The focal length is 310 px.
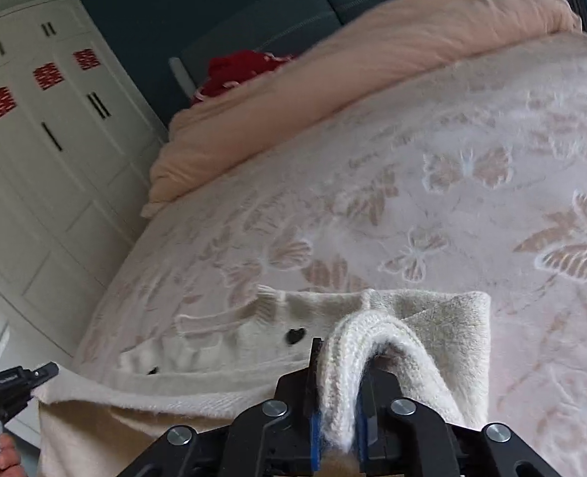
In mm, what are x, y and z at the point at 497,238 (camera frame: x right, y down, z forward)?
(182, -4, 235)

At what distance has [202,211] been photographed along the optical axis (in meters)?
0.757

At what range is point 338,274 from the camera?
0.317 m

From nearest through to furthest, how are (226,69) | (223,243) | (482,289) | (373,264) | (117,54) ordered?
(482,289)
(373,264)
(223,243)
(226,69)
(117,54)

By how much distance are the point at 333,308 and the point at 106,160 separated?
70.33 inches

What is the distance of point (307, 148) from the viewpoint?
2.218 ft

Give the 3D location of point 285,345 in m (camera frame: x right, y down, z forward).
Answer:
(-0.009, 0.098, 0.272)

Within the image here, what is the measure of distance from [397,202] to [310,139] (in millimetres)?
426

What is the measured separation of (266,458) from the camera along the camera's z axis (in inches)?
2.32

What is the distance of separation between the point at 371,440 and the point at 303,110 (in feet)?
2.719

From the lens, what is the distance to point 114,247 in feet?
4.786

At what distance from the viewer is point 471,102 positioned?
464 mm

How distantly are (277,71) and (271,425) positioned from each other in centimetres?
108.9

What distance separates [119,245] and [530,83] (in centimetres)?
179.1

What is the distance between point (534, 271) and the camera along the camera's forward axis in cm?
18.9

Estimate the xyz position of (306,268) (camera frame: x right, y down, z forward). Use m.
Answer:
(0.015, 0.035, 0.358)

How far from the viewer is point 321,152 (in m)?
0.609

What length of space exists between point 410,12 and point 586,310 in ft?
3.566

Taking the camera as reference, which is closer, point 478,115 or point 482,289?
point 482,289

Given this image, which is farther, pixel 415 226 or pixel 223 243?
pixel 223 243

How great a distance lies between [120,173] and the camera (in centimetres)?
160.9

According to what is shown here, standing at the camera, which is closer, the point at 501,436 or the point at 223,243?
the point at 501,436

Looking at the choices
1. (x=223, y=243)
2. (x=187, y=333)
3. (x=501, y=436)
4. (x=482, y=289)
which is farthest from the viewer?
(x=223, y=243)
